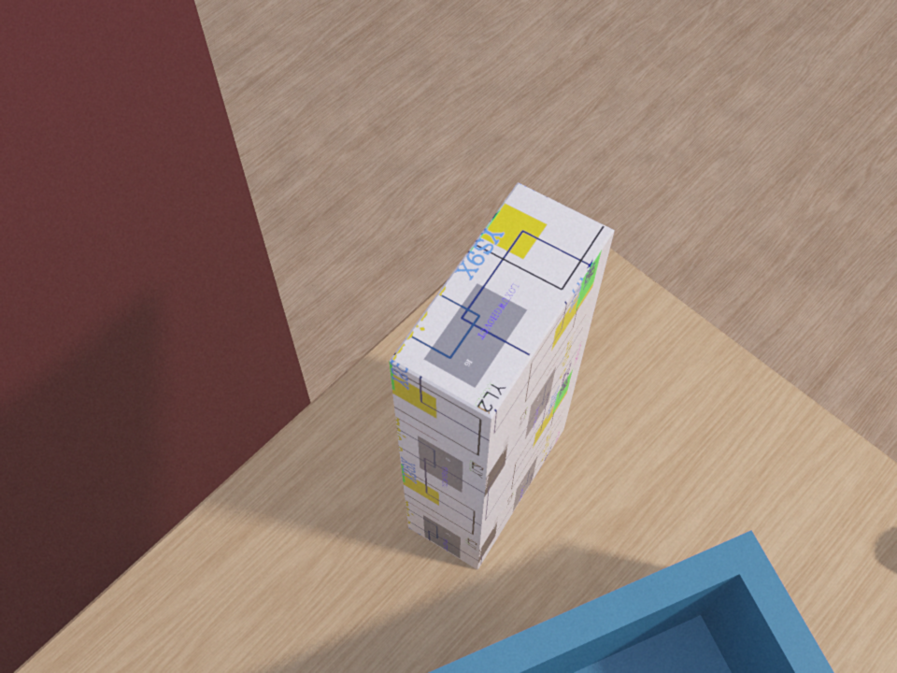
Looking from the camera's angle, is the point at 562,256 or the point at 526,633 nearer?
the point at 562,256

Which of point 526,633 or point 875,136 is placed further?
point 875,136

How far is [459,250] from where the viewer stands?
1617 millimetres

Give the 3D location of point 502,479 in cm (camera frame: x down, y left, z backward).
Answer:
(5.7, -2.1, -41.2)

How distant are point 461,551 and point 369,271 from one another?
114.9cm

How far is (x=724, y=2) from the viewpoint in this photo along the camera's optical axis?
1.863 m

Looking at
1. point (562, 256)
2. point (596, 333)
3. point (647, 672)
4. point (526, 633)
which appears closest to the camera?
point (562, 256)

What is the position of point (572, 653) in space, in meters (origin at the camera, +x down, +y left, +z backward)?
(0.125, -0.049, -0.408)

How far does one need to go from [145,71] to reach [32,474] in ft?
1.485

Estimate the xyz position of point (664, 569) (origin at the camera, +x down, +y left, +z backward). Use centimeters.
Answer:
(9.3, -8.6, -41.1)

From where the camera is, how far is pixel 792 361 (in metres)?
1.527

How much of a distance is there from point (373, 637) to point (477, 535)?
0.078m

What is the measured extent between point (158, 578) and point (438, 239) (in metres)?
1.178

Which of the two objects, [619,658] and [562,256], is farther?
[619,658]

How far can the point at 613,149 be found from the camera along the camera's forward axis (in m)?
1.710

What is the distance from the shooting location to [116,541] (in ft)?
4.151

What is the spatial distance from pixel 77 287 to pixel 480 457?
0.638 m

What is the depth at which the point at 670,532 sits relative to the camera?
49.6 centimetres

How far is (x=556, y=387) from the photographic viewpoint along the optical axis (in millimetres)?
422

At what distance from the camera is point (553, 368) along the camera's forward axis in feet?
1.283

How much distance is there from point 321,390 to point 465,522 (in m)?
1.088

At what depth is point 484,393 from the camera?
0.331m

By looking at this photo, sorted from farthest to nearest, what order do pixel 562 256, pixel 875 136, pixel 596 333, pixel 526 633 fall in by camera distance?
1. pixel 875 136
2. pixel 596 333
3. pixel 526 633
4. pixel 562 256
